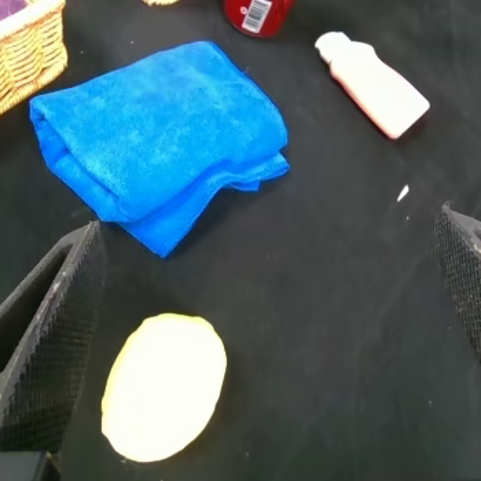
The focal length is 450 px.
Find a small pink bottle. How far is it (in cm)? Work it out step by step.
Position in the image: (386, 96)
Edges: (324, 35), (413, 124)
Size in the image = √((413 − 324)² + (124 − 35)²) = 126 px
Actual size ≈ 11.4 cm
Distance = focal length × actual size / size in the image = 450 × 11.4 / 126 = 40.7 cm
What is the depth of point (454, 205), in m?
0.399
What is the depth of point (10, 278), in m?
0.260
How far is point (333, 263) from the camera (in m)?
0.336
